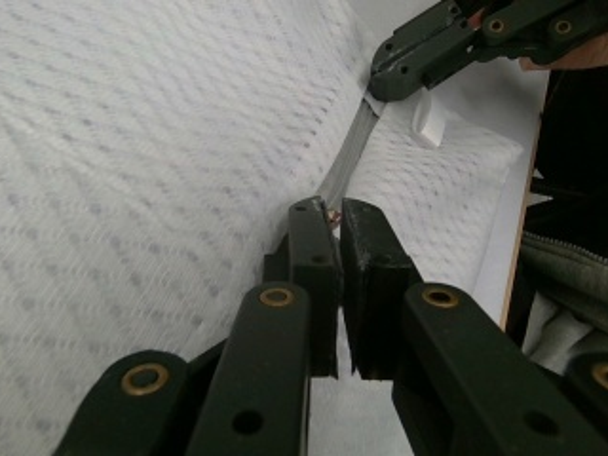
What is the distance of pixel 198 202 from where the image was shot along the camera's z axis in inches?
4.89

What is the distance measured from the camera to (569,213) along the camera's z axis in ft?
1.20

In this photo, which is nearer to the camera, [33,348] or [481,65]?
[33,348]

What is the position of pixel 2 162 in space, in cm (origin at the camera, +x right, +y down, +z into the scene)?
(-7.4, -1.6, 9.8)

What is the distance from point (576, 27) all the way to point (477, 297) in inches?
4.45

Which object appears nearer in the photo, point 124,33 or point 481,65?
point 124,33

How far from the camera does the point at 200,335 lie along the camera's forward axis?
4.53 inches

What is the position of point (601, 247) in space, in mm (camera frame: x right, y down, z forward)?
(260, 18, 367)

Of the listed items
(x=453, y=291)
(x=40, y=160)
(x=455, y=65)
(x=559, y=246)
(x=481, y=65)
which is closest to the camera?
(x=453, y=291)

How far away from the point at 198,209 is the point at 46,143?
0.142 ft

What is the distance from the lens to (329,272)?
0.269 feet

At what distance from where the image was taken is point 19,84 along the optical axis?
103mm

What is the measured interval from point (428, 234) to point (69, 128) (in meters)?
0.12

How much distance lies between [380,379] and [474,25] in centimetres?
14.4

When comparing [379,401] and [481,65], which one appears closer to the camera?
[379,401]

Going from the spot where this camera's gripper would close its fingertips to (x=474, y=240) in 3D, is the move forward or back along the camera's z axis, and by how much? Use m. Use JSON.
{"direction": "forward", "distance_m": 0.055}

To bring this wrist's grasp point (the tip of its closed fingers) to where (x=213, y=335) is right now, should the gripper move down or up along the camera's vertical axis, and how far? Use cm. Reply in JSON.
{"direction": "down", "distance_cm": 2.9}

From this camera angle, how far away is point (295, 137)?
0.496 feet

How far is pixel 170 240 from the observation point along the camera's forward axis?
11.7 cm

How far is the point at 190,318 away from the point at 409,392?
0.06 metres

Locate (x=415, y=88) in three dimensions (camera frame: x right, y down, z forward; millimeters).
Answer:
(47, -59, 175)

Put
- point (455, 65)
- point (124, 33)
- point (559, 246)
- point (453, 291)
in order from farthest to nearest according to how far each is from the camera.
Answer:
point (559, 246)
point (455, 65)
point (124, 33)
point (453, 291)

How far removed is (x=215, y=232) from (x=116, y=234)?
2.8cm

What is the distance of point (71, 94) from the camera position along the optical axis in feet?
0.36

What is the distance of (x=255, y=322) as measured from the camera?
0.218 feet

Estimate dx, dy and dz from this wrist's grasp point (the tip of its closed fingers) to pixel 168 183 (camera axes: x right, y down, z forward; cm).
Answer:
(-4.6, -1.5, 0.9)

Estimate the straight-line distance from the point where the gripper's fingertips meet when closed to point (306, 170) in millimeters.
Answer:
45
